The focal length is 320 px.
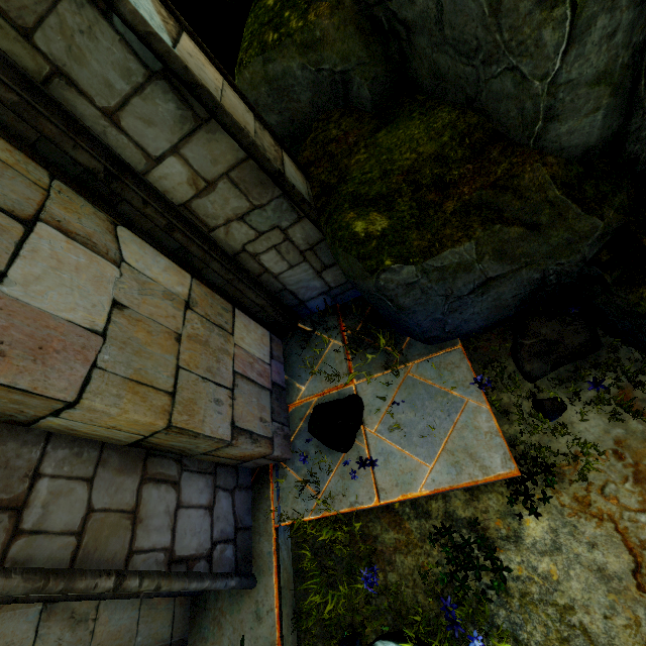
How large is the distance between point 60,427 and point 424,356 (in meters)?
2.98

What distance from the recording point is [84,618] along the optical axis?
99.4 inches

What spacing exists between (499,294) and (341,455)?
2.09 metres

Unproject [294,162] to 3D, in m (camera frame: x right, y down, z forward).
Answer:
(-0.29, -1.60, 3.21)

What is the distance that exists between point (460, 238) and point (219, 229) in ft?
6.88

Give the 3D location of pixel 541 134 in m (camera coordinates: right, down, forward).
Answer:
(1.46, -1.26, 2.16)

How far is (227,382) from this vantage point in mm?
2998

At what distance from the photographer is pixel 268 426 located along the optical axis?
3.30 metres

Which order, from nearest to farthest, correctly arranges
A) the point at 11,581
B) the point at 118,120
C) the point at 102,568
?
1. the point at 11,581
2. the point at 102,568
3. the point at 118,120

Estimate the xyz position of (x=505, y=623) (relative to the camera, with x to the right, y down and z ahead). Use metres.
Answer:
(1.26, 2.08, 2.24)

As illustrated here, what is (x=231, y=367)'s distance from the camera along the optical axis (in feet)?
10.3

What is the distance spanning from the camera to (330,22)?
10.1 ft

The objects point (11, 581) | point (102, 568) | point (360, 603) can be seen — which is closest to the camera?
point (11, 581)

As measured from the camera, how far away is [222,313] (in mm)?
3344

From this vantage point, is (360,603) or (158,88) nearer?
(158,88)

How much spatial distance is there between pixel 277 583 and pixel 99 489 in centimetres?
177

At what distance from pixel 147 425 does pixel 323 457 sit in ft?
5.71

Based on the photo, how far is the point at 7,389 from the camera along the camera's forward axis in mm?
1595

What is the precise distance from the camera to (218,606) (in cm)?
303

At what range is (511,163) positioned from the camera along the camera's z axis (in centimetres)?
233

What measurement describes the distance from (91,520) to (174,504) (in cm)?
64

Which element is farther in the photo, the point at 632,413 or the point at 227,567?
the point at 227,567
